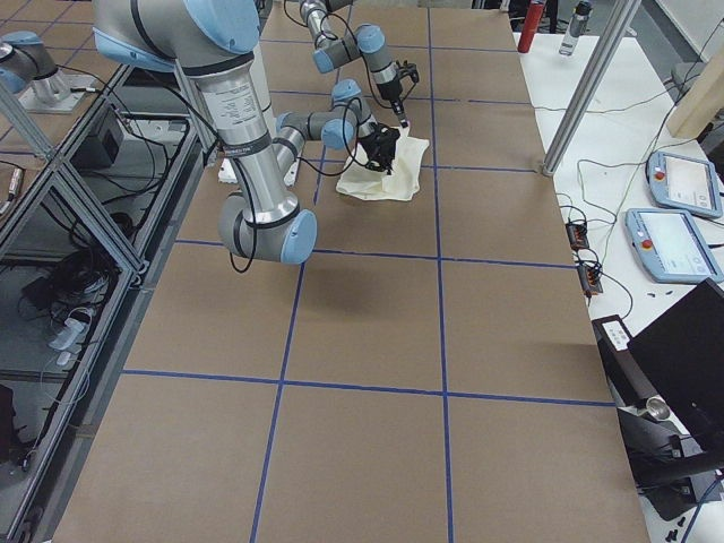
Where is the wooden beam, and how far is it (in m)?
(703, 103), 1.591 m
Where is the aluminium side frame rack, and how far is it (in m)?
(84, 224), 1.776 m
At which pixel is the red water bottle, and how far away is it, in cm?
(533, 19), 197.1 cm
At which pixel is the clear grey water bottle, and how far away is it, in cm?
(576, 29), 200.0 cm
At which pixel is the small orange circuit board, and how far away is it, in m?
(577, 233), 1.380 m
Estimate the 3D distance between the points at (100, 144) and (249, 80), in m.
2.181
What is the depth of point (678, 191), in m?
1.512
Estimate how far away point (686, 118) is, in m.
1.659
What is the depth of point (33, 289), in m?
2.001
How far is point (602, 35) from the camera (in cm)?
107.5
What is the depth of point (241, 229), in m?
0.869
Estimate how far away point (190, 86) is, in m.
1.248
